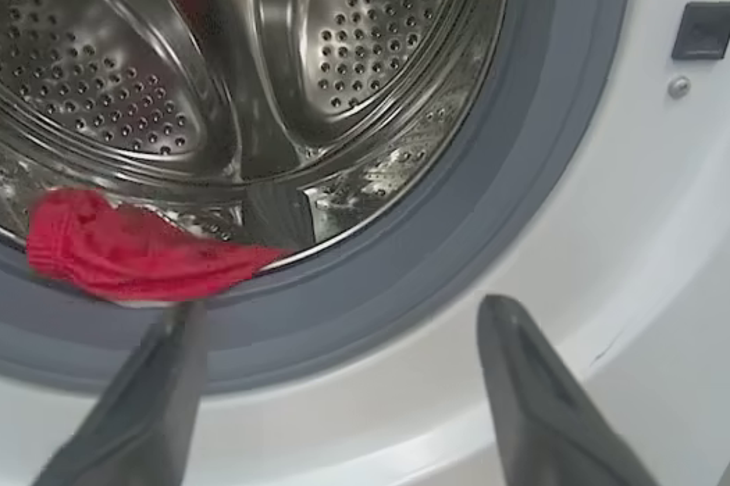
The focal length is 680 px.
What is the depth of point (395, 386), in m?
0.322
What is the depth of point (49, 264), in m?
0.312
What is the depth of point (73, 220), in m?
0.325
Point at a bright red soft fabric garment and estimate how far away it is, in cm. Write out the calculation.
Location: (102, 246)
Edge pixels: (30, 223), (231, 286)
Span in pixels = sqrt((231 - 30)^2 + (286 - 223)^2) = 211 px
Actual span ≈ 9.9 cm
Depth = focal length * actual span / span in pixels = 680 * 9.9 / 211 = 31.9 cm
